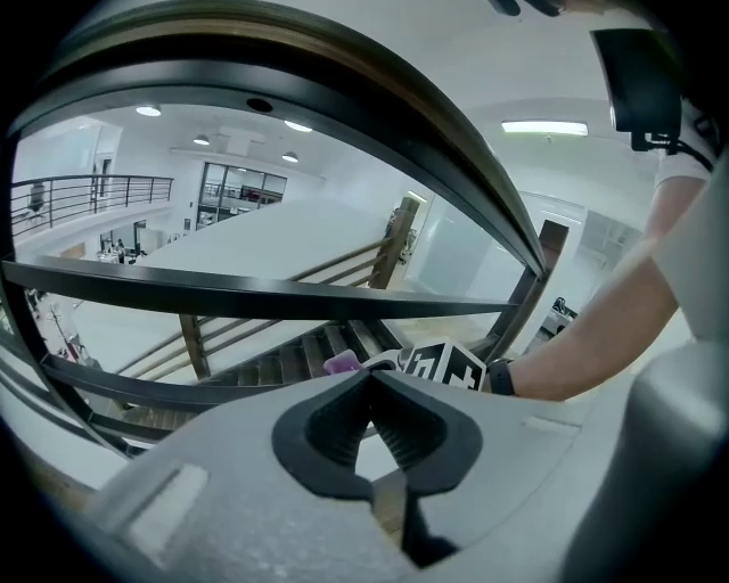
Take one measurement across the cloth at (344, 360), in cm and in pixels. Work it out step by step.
Physical size ≈ 5.3 cm
Edge pixels: (323, 364), (357, 359)
Size in the image = √((357 - 323)² + (364 - 359)²) = 34 px
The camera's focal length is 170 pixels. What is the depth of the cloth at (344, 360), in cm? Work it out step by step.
Distance = focal length · physical size / size in the image = 170 · 5.3 / 34 = 26.5 cm
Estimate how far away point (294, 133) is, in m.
4.17
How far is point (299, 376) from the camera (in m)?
1.45
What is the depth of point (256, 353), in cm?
170.1
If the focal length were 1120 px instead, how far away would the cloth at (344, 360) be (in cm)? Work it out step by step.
Distance = focal length · physical size / size in the image = 1120 · 5.3 / 34 = 174.6 cm
